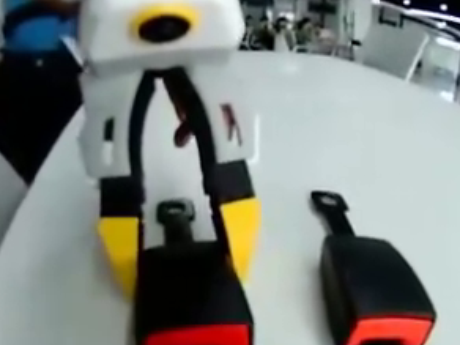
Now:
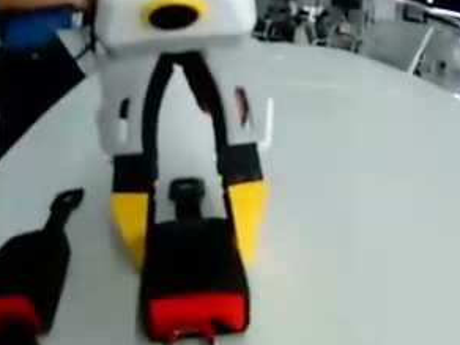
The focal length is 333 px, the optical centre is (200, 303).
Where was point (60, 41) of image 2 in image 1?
[66, 48]
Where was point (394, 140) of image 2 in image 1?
[439, 157]
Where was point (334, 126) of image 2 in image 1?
[388, 143]
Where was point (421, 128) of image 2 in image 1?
[450, 142]
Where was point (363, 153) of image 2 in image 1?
[424, 171]
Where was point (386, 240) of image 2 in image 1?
out of view
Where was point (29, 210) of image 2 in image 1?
hidden
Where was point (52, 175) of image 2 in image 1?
hidden
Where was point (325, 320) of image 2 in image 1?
out of view
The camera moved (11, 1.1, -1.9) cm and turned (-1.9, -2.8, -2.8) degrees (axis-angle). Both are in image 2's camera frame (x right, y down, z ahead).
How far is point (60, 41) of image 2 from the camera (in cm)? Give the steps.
Same point in image 1: (66, 48)
Lens distortion: too large to triangulate
Depth by eye ~ 74.8 cm
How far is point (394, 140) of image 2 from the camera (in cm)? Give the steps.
Same point in image 1: (439, 157)
Lens distortion: too large to triangulate
Depth by eye ~ 34.1 cm
